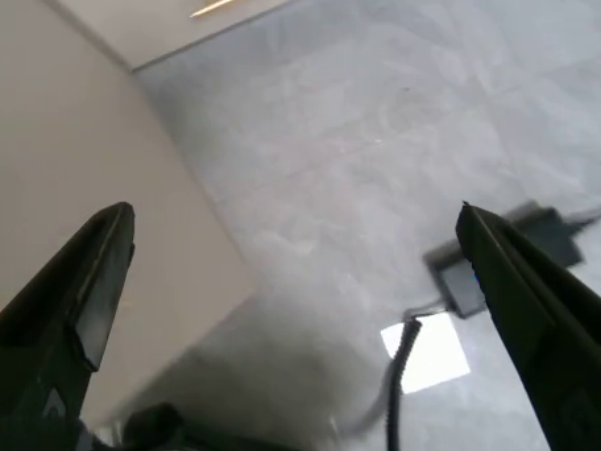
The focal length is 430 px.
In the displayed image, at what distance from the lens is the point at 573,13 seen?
0.723m

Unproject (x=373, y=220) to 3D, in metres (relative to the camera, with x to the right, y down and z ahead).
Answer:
(0.120, -0.008, 0.722)

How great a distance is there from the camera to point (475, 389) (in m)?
0.727

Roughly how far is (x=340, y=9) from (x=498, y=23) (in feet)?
0.853

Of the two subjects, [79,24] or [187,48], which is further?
[187,48]

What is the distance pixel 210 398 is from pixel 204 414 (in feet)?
0.096

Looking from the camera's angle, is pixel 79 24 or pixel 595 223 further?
pixel 595 223

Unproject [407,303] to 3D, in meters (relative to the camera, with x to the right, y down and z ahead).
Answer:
(0.175, 0.129, 0.720)

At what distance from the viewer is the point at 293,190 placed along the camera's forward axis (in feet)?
2.391

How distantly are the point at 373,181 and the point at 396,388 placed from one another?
0.348 meters

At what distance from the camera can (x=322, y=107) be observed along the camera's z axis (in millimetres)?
729

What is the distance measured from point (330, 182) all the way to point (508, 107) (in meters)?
0.311

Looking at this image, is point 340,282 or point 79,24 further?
point 340,282

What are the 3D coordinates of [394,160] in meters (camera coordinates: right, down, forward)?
(0.154, -0.108, 0.723)

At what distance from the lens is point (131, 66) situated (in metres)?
0.691

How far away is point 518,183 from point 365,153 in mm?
248

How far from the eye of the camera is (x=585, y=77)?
28.22 inches

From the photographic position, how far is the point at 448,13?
726 mm

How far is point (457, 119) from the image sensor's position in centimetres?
72.0

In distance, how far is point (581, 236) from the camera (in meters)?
0.717

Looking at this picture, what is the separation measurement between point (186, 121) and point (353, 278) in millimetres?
398
